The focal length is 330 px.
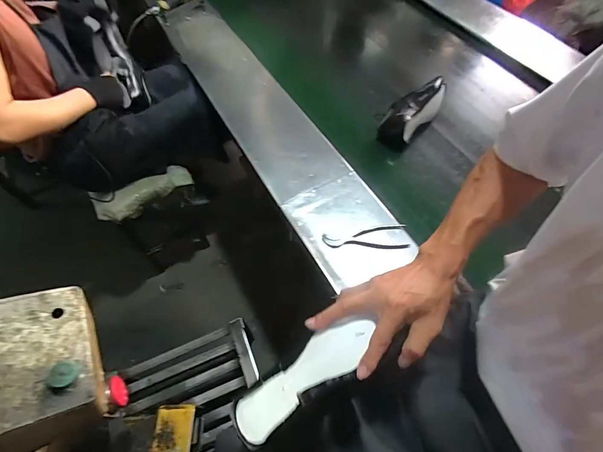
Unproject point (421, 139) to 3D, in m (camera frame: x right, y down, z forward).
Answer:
(0.365, -0.264, 1.011)

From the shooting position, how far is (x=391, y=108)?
3.372ft

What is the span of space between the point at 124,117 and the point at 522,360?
113.1cm

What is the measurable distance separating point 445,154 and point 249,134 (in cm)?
57.4

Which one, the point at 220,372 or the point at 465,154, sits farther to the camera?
the point at 220,372

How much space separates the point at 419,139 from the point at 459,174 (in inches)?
6.98

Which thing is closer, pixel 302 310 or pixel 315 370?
pixel 315 370

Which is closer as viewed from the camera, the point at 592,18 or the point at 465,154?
the point at 465,154

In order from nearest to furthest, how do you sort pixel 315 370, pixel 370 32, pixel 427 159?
1. pixel 315 370
2. pixel 427 159
3. pixel 370 32

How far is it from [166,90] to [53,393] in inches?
40.27

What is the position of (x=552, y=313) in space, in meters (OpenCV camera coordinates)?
(0.244, 0.085, 0.322)

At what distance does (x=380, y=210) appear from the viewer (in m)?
0.819

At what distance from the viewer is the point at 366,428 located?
45.1 centimetres

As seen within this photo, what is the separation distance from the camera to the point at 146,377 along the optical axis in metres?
1.050

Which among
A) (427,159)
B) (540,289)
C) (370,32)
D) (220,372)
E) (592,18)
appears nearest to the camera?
(540,289)

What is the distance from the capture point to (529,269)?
0.328m

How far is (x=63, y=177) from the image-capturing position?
3.421ft

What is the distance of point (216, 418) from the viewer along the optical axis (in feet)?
3.230

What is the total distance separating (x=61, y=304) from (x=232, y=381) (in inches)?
22.74

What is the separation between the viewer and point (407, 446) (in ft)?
1.471

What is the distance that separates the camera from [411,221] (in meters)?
0.793

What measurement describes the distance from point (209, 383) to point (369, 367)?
0.817 meters

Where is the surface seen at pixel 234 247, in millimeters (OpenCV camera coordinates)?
(-279, 88, 1377)
